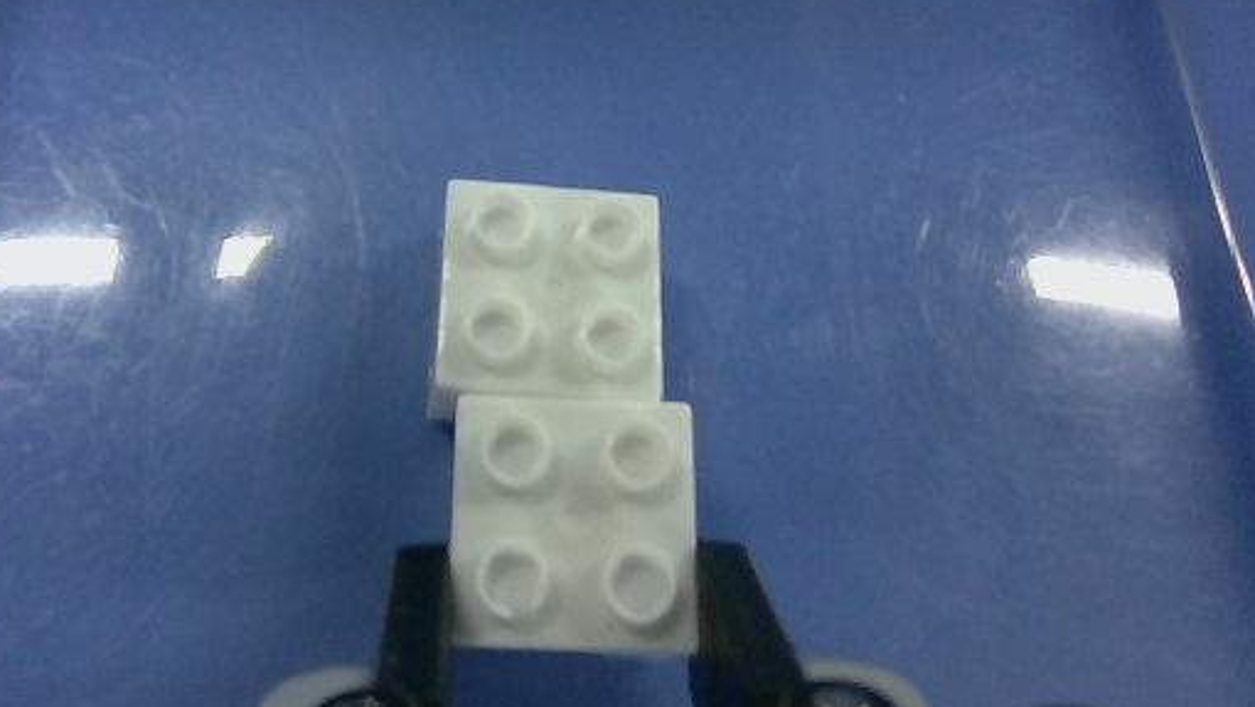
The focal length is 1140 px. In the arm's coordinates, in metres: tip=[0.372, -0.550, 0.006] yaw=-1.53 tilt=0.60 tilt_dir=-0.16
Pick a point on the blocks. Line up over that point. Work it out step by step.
Blocks: at (559, 415)
Spot straight below the gripper: (569, 616)
Error right in the picture ~ -0.003 m
Error up in the picture ~ 0.024 m
Picture right, in the arm's axes = (cos(yaw), sin(yaw)) = (cos(-1.53), sin(-1.53)) = (0.041, -0.999)
Picture up, in the arm's axes = (-sin(yaw), cos(yaw)) = (0.999, 0.041)
Move = error right * picture right + error up * picture up = -0.003 * (0.041, -0.999) + 0.024 * (0.999, 0.041) = (0.024, 0.004) m
Target = tip + move = (0.372, -0.550) + (0.024, 0.004) = (0.396, -0.546) m
Distance to move = sqrt(0.024**2 + 0.004**2) = 0.024 m
Already lined up (within 0.02 m)? 0.024 >= 0.02, so no
